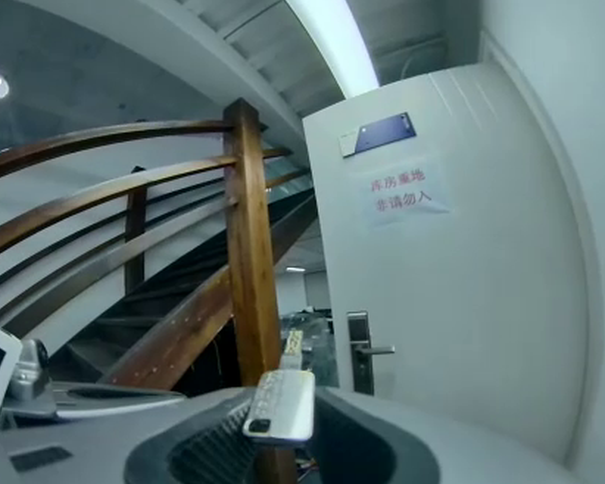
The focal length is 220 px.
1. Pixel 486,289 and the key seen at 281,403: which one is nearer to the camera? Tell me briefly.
The key seen at 281,403 is nearer.
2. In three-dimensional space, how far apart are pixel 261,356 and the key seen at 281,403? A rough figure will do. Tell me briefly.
I'd say 84 cm.
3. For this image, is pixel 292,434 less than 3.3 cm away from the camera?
no
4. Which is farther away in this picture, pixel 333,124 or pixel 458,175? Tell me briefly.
Looks like pixel 333,124.
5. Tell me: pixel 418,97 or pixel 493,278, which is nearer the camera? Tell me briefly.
That would be pixel 493,278.
